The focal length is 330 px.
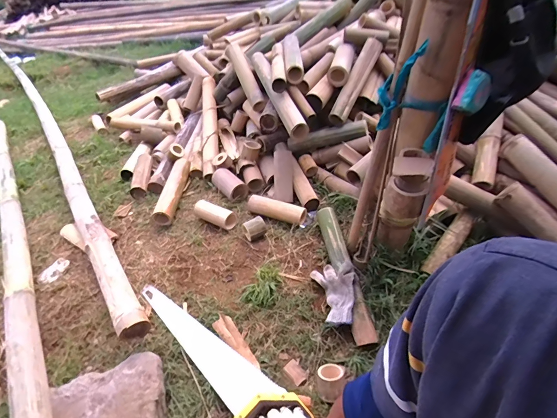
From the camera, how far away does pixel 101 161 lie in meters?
1.482

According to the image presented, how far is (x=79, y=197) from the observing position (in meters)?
1.163

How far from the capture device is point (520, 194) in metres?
0.917

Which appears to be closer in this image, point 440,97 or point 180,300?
point 440,97

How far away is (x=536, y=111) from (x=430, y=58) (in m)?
0.818

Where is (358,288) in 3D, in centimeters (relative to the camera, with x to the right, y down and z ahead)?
(21.4, 21.3, 87.3)

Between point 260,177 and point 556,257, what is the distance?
1060 mm

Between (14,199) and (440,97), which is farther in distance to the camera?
(14,199)

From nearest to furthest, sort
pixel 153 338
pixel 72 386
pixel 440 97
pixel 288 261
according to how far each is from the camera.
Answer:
pixel 440 97 < pixel 72 386 < pixel 153 338 < pixel 288 261

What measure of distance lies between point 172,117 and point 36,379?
1.272 m

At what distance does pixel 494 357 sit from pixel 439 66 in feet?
1.698

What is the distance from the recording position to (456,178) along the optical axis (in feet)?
3.190

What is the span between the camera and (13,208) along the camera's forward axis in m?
1.169

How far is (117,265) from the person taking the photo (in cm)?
88.4

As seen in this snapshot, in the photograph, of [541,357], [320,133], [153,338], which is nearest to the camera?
[541,357]

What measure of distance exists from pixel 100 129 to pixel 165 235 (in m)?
0.967

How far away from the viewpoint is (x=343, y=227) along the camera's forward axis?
1.043 meters

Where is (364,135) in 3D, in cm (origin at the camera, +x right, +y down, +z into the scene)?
(30.2, -25.8, 114.7)

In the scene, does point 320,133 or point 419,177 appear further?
point 320,133

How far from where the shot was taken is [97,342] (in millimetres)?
847

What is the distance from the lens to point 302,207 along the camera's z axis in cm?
106.0

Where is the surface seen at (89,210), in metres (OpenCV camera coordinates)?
(-0.632, 0.005, 1.095)

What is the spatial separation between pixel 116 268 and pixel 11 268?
1.026 feet
